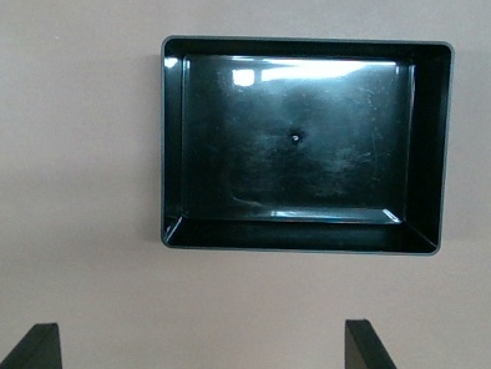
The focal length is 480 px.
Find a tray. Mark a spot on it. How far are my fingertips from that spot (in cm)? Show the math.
Where the fingertips would meet: at (203, 328), depth ≈ 16.4 cm
Tray: at (304, 145), depth ≈ 64.0 cm
Forward = object depth - fingertip depth = 64.0 - 16.4 = 47.6 cm
Right of the fingertips ≈ 10.3 cm
Down from the fingertips ≈ -7.0 cm
Straight-line distance = sqrt(forward^2 + right^2 + down^2) = sqrt(47.6^2 + 10.3^2 + (-7.0)^2) = 49.2 cm
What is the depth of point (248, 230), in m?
0.627
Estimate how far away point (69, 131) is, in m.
0.651
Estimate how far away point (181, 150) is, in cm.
64.6
